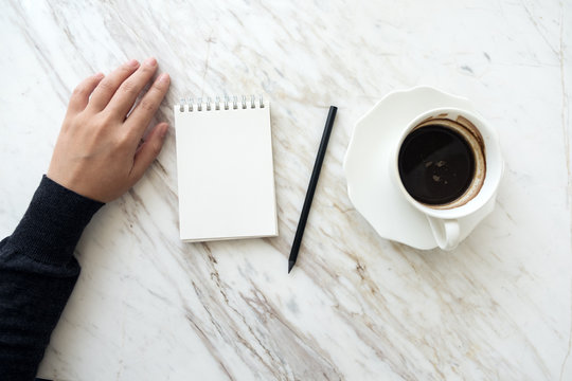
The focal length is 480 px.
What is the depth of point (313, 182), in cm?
49.1
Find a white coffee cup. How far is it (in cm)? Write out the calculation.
Pixel: (477, 194)
Opposite edges: (452, 249), (463, 110)
Size in pixels = sqrt((463 - 452)^2 + (249 - 110)^2) = 139 px
Real size ≈ 12.4 cm
Depth = focal length * real size / size in pixels = 480 * 12.4 / 139 = 42.8 cm
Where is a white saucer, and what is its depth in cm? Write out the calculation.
Pixel: (377, 165)
Opposite edges: (381, 235), (400, 91)
Size in pixels = sqrt((400 - 381)^2 + (235 - 91)^2) = 145 px
Real size ≈ 14.0 cm
Depth = focal length * real size / size in pixels = 480 * 14.0 / 145 = 46.3 cm
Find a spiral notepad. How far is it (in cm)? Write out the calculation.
Pixel: (225, 169)
Opposite edges: (221, 100), (229, 238)
Size in pixels = sqrt((229 - 221)^2 + (238 - 100)^2) = 138 px
Real size ≈ 14.3 cm
Depth = focal length * real size / size in pixels = 480 * 14.3 / 138 = 49.7 cm
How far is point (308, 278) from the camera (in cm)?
49.6
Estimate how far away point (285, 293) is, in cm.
49.6
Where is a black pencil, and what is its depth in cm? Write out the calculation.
Pixel: (311, 186)
Opposite edges: (288, 271), (335, 106)
Size in pixels = sqrt((335 - 288)^2 + (271 - 106)^2) = 172 px
Real size ≈ 17.6 cm
Depth = focal length * real size / size in pixels = 480 * 17.6 / 172 = 49.1 cm
